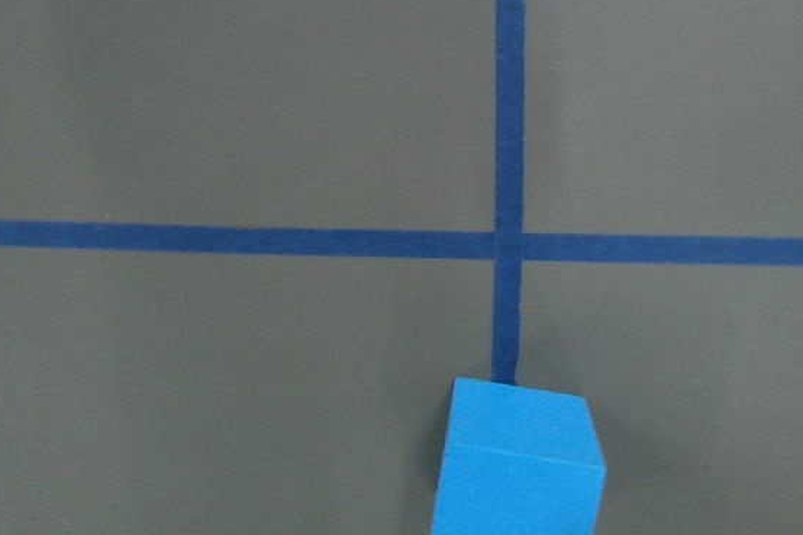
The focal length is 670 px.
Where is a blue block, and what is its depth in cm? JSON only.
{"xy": [523, 469], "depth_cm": 19.5}
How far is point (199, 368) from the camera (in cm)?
25.3
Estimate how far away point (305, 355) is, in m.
0.25
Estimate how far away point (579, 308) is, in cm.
23.9
